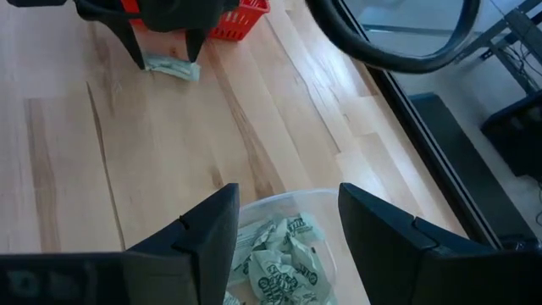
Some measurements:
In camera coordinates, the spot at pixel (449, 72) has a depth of 232.7 centimeters.
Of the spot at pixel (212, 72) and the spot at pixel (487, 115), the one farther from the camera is the spot at pixel (487, 115).
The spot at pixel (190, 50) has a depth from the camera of 26.4 centimeters.
